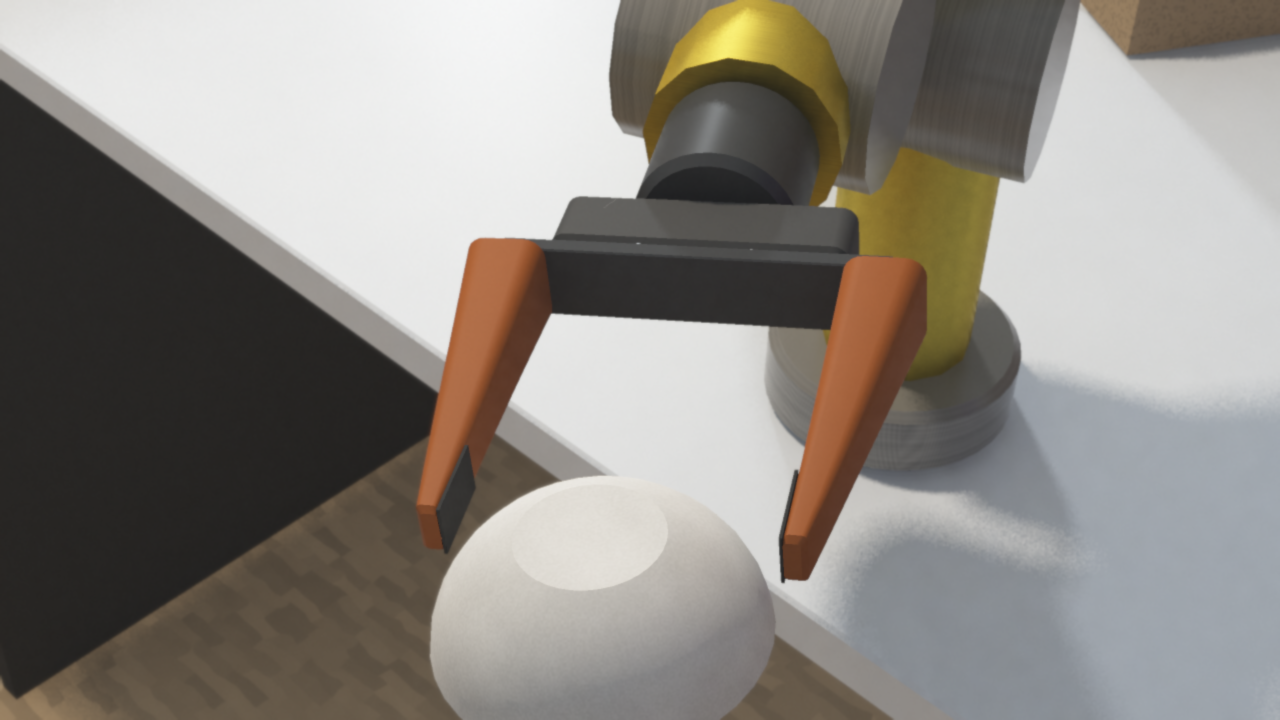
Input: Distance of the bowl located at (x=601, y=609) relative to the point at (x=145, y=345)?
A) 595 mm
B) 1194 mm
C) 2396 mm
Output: B)
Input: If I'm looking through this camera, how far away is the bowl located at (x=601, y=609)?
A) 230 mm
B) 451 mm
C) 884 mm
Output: B)
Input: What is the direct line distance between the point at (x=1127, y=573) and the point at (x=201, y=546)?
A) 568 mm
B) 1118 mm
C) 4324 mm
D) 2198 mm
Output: B)
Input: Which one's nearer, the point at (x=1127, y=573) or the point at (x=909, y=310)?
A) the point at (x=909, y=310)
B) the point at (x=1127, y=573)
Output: A)
